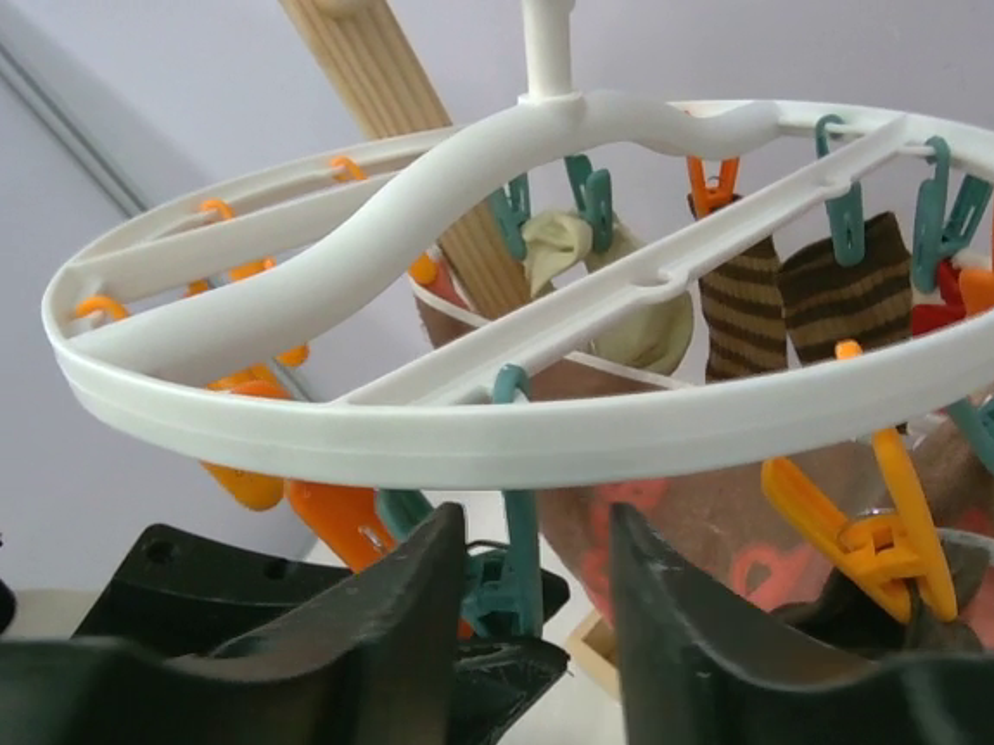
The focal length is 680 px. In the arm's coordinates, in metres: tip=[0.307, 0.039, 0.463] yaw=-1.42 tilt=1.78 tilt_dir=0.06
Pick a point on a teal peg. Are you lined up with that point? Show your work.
Teal peg: pixel (514, 579)
Going straight down, the gripper lands at: (536, 512)
Gap right in the picture: about -0.012 m
Gap up in the picture: about -0.003 m
Picture right, in the arm's axes = (cos(yaw), sin(yaw)) = (cos(-1.42), sin(-1.42)) = (0.150, -0.989)
Picture up, in the arm's axes = (-sin(yaw), cos(yaw)) = (0.989, 0.150)
Move = gap right * picture right + gap up * picture up = -0.012 * (0.150, -0.989) + (-0.003) * (0.989, 0.150) = (-0.005, 0.011) m
New position = tip + move = (0.307, 0.039) + (-0.005, 0.011) = (0.302, 0.050) m
Distance to move = sqrt((-0.005)^2 + 0.011^2) = 0.012 m
Lined up (within 0.02 m)? 0.012 < 0.02, so yes
